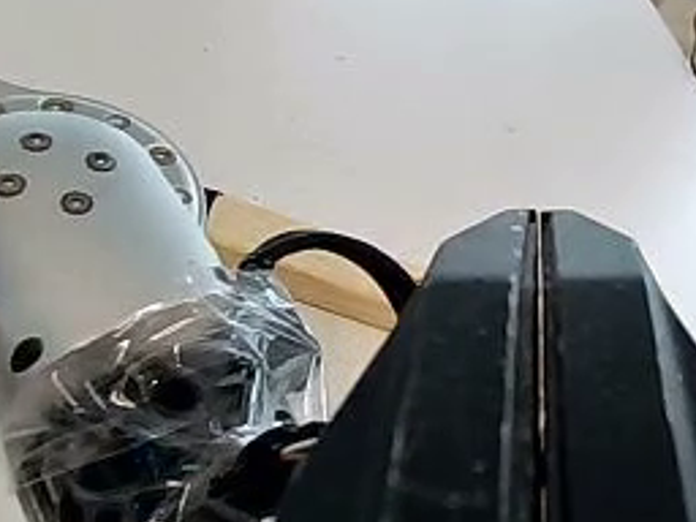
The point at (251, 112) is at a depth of 504 mm.
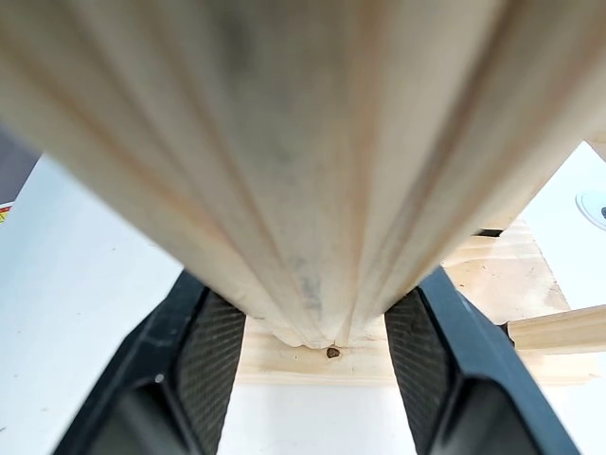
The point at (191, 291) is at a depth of 66 mm.
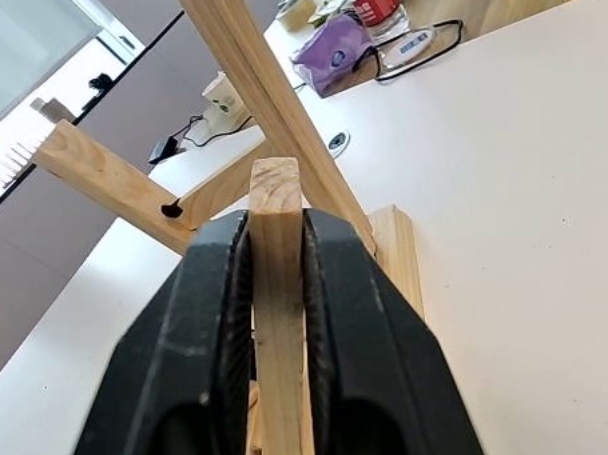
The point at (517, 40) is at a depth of 412 mm.
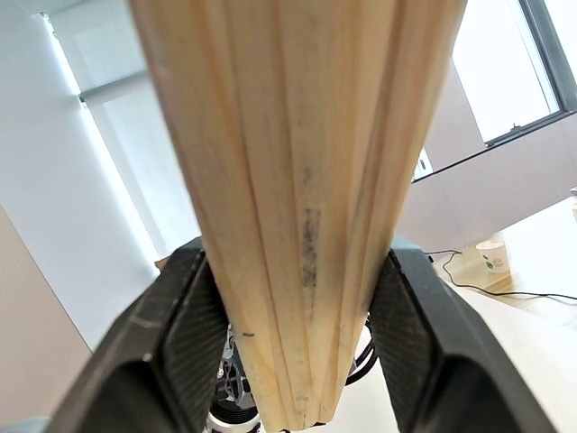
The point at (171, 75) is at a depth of 45 mm.
